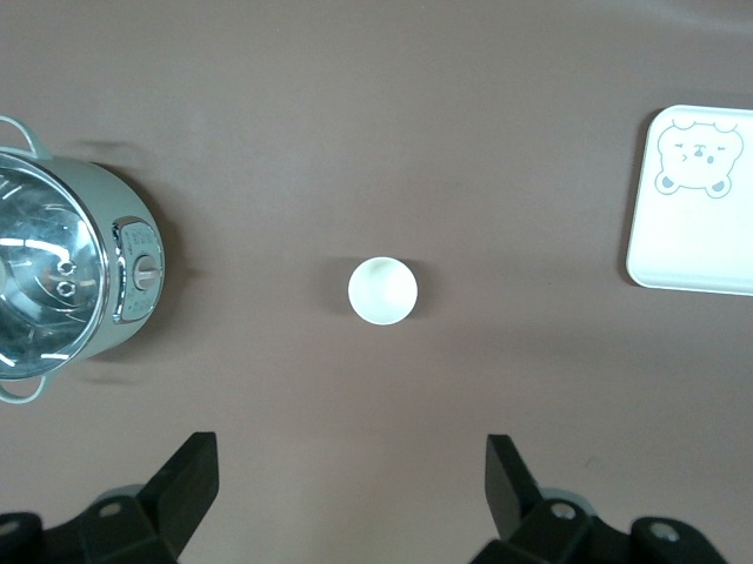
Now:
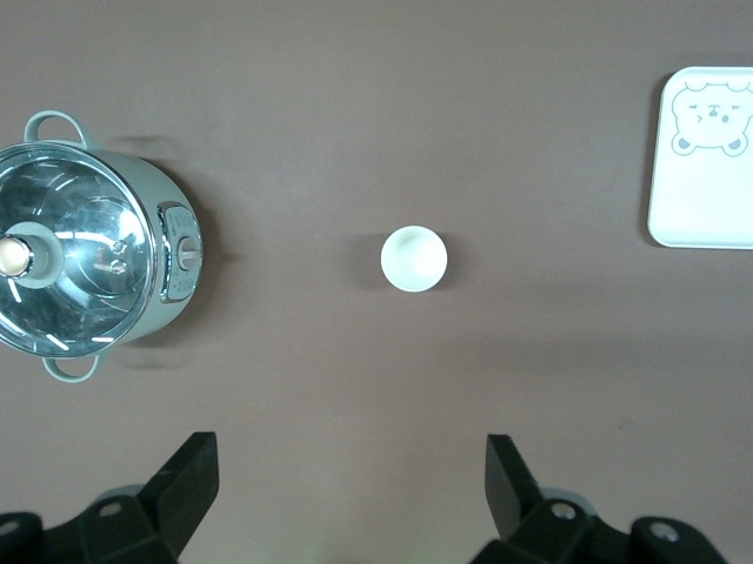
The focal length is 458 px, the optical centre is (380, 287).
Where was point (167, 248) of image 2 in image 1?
[122, 265]
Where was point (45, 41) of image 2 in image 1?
out of view
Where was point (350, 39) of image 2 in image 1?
[329, 52]
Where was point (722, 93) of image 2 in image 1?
[709, 133]
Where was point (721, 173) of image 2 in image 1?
[703, 214]
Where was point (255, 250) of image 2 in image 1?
[221, 267]
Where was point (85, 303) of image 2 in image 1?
[36, 316]
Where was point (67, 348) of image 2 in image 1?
[14, 365]
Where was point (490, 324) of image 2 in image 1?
[460, 355]
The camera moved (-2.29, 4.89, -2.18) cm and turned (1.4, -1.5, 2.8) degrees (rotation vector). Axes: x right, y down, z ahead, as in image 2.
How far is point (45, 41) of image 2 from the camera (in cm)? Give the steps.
In image 1: out of view, so can't triangulate
Estimated depth ≈ 60.3 cm
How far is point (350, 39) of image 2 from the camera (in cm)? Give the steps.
In image 1: (329, 52)
Lens distortion: small
Corrected for the turn = (329, 52) rotated by (-1.4, 1.5, -2.8) degrees = (331, 69)
Disparity in y = 69 - 39 = 30 px
Pixels from centre = 69 - 287 = -218 px
Depth = (focal length · move down - pixels from centre · move ahead) / disparity = (458 · 4.89 - (-218) · (-2.18)) / 30 = (2239.62 - 475.24) / 30 = 1764.38 / 30 = 58.8 cm
